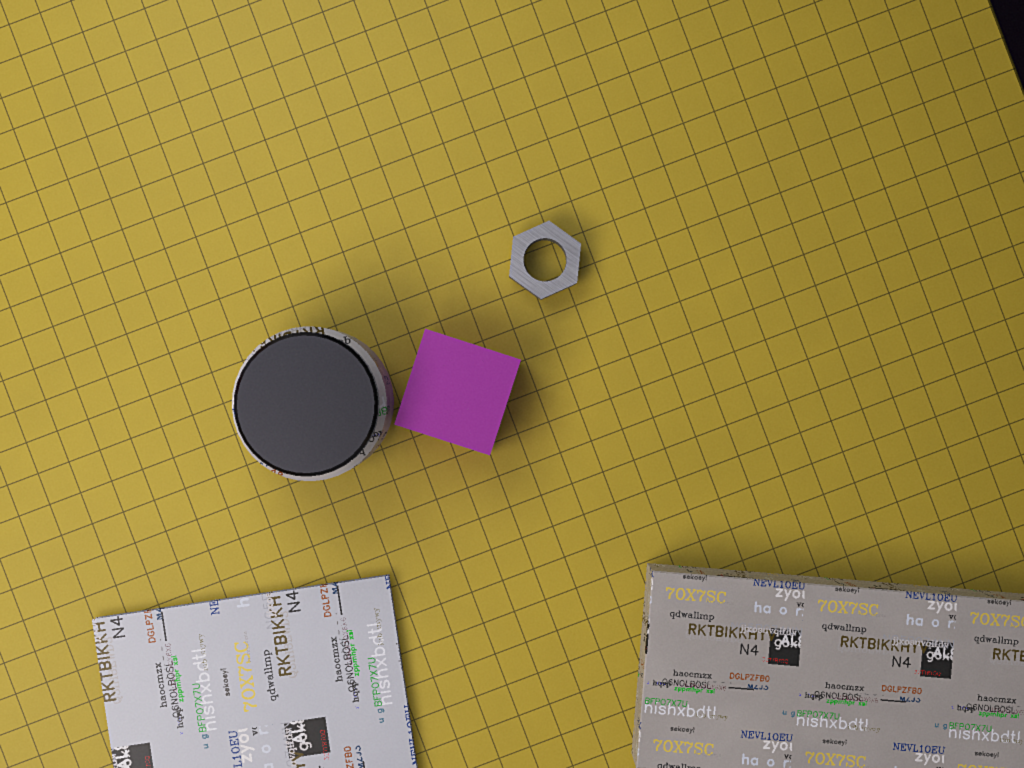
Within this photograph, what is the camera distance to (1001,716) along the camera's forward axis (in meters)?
1.151

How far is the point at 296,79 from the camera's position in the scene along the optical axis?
1.197 m

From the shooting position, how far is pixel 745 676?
115.1cm

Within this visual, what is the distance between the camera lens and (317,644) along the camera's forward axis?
1188mm

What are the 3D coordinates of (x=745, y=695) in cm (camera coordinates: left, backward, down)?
(-12.9, -115.1, 17.2)

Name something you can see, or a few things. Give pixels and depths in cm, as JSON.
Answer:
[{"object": "block", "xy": [457, 392], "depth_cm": 114.3}]

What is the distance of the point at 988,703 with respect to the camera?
1.151m

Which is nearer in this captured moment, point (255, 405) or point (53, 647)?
point (255, 405)

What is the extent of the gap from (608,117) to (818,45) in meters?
0.127

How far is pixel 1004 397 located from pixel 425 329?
336 mm

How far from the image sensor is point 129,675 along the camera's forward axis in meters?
1.188

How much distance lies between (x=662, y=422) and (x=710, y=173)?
0.145m

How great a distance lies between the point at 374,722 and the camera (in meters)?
1.188

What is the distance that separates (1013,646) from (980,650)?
1.8 centimetres

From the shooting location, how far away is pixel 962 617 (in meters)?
1.151

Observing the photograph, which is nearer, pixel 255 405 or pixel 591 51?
pixel 255 405

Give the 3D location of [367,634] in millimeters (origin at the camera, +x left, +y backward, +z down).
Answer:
(82, -1188, 142)

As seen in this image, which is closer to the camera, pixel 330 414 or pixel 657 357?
pixel 330 414
